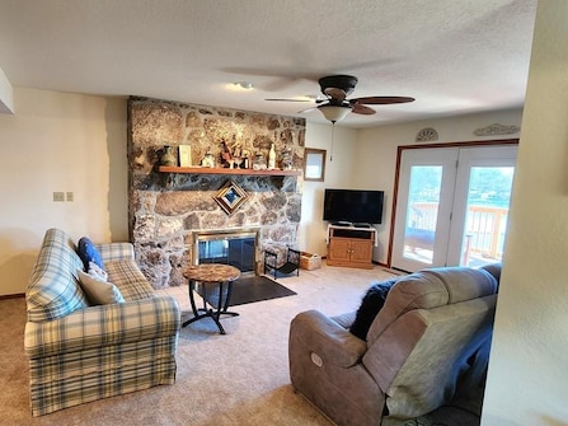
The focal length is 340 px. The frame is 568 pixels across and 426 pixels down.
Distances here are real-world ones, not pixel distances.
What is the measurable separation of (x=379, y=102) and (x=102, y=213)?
326cm

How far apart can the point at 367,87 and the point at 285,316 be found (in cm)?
241

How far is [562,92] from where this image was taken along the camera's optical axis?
1446 mm

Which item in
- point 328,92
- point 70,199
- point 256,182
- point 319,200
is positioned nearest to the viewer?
point 328,92

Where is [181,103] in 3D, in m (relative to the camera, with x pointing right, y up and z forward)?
(-1.27, 1.34, 4.06)

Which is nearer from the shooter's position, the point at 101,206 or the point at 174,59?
the point at 174,59

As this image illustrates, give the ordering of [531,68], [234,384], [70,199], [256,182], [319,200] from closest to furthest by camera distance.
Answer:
[531,68] < [234,384] < [70,199] < [256,182] < [319,200]

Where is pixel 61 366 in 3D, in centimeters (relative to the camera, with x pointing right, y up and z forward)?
(-133, -92, 189)

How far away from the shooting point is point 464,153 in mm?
4799

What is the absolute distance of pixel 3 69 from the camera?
265 centimetres

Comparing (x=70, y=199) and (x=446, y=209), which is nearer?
(x=70, y=199)

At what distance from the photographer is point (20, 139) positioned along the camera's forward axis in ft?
11.0

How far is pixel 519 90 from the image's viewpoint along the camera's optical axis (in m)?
3.42

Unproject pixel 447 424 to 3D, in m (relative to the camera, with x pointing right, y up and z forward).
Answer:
(0.99, -1.30, 2.21)

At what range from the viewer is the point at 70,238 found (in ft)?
11.7

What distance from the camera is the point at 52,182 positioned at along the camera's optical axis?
11.7 feet

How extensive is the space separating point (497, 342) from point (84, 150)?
160 inches

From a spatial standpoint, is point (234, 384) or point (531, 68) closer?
point (531, 68)

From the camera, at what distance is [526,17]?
1.93 metres

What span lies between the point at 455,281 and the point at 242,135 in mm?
3434

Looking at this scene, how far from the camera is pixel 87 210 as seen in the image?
380 cm

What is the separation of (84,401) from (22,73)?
9.04ft

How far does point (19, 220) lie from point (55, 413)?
2445 millimetres
